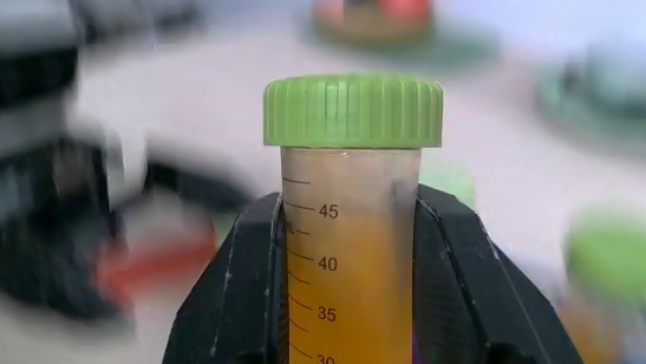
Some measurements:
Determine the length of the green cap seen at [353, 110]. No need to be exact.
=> 3 cm.
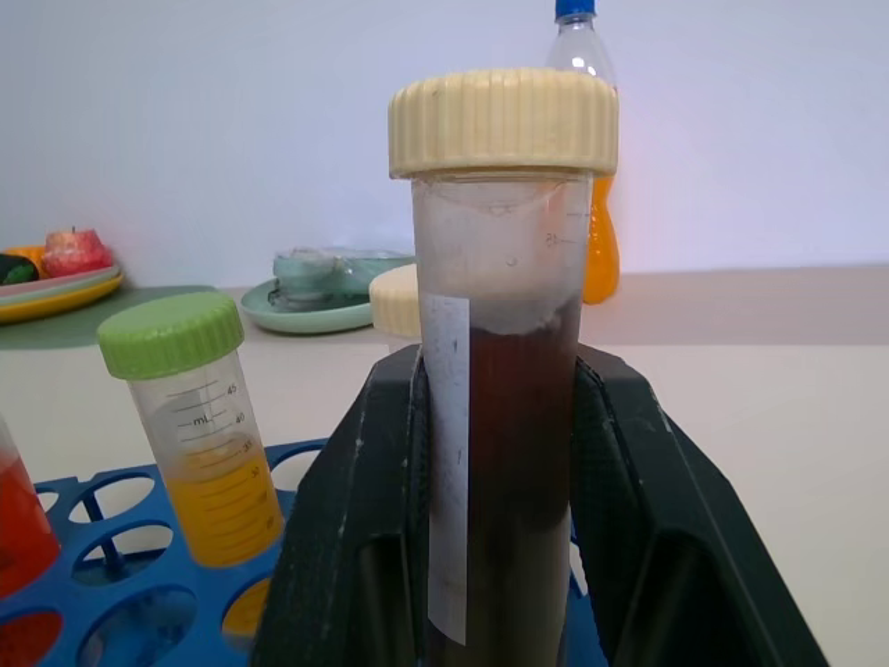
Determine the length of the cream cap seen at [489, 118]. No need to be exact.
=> 3 cm.
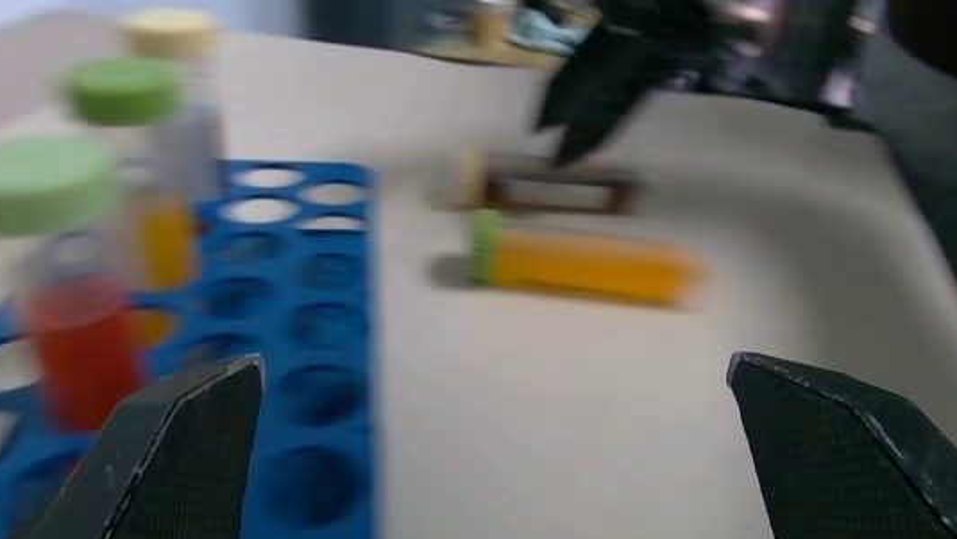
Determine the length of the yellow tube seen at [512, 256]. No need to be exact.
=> 11 cm.
